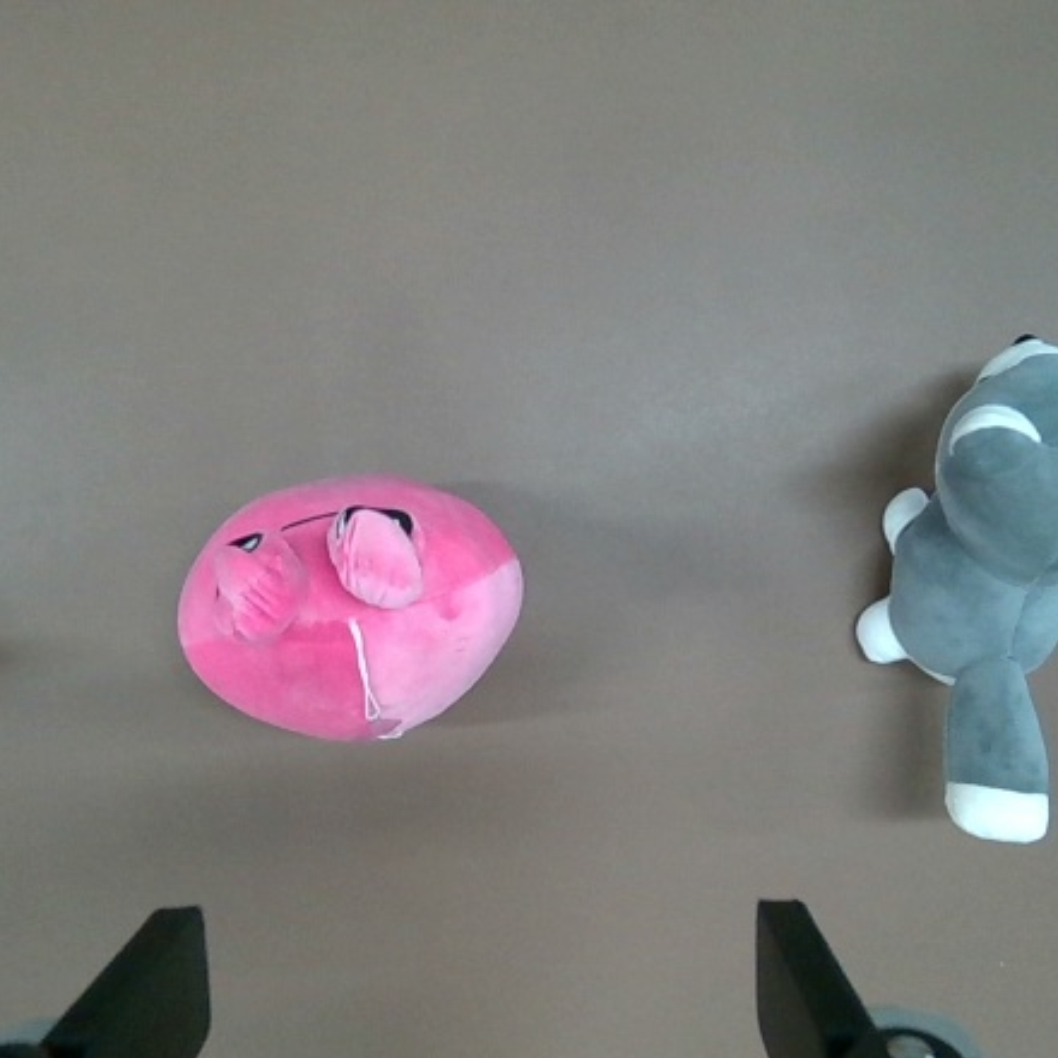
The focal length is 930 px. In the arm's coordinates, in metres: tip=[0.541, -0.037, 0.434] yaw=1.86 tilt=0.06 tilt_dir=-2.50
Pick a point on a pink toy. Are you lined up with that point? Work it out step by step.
Pink toy: at (349, 602)
Spot straight below the gripper: (536, 634)
Offset right in the picture ≈ -0.085 m
Offset up in the picture ≈ 0.035 m
Picture right, in the arm's axes = (cos(yaw), sin(yaw)) = (cos(1.86), sin(1.86)) = (-0.285, 0.958)
Picture up, in the arm's axes = (-sin(yaw), cos(yaw)) = (-0.958, -0.285)
Move = offset right × picture right + offset up × picture up = -0.085 × (-0.285, 0.958) + 0.035 × (-0.958, -0.285) = (-0.009, -0.091) m
Goal = tip + move = (0.541, -0.037) + (-0.009, -0.091) = (0.532, -0.128) m
Length of the move = √((-0.009)² + (-0.091)²) = 0.091 m
Lined up (within 0.02 m)? 0.091 ≥ 0.02, so no
